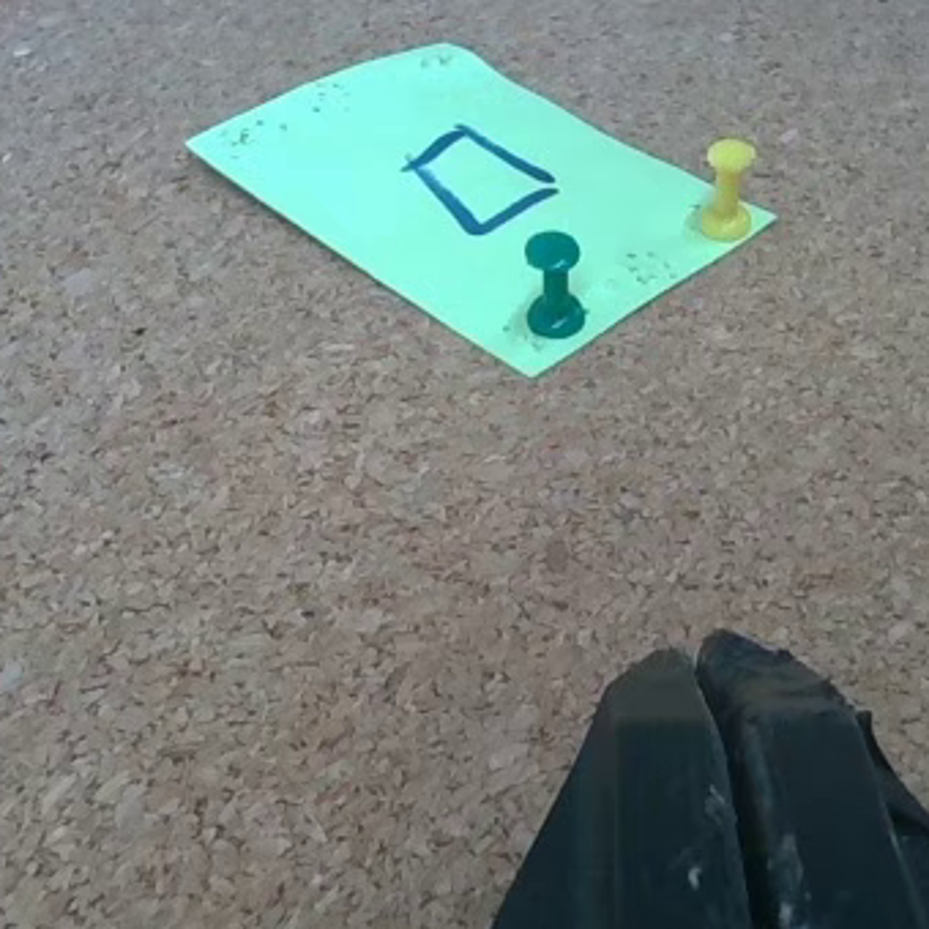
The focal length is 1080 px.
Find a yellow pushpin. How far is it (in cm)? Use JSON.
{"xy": [728, 192], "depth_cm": 15.5}
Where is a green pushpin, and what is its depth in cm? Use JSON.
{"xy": [550, 285], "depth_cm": 13.8}
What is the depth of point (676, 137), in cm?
17.6
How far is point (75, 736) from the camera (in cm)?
10.4
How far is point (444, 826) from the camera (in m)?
0.099
